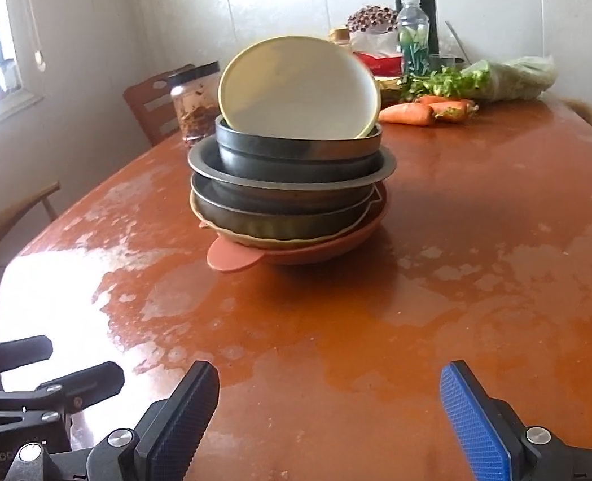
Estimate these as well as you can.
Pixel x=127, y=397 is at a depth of 173 mm.
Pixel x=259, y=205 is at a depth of 206 mm.
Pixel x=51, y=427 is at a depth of 90 mm.
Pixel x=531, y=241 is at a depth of 214 mm.
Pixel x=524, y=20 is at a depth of 858 mm.
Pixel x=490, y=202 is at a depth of 268 mm.
